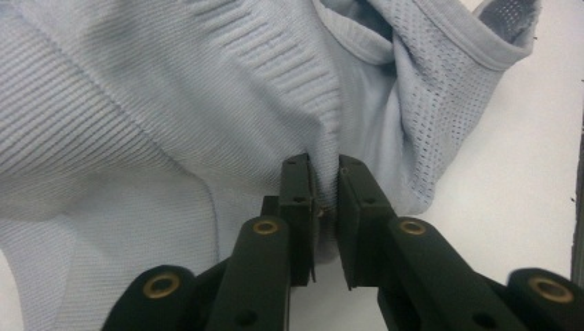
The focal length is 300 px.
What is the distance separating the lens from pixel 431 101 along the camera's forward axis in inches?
6.46

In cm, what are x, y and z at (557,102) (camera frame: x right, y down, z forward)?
(20.9, -4.9, 23.4)

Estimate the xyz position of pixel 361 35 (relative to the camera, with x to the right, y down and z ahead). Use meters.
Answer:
(0.042, -0.079, 0.181)

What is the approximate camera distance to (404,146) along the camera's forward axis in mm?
180

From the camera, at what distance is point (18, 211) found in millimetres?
104

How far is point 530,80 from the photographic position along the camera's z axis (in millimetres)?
241

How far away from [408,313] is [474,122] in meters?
0.16

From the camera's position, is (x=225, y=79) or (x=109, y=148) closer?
(x=109, y=148)

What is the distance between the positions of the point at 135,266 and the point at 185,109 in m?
0.07

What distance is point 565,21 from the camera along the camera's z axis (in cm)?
28.6

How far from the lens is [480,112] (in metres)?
0.18

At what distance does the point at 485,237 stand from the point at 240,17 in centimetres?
17.6

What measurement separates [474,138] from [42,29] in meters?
0.23

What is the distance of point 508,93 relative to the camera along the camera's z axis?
23.0 centimetres

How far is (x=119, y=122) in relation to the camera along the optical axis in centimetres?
9.3

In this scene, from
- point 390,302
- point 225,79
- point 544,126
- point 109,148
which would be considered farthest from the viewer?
point 544,126

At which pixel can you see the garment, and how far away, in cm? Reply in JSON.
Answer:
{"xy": [171, 104], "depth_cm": 10.4}
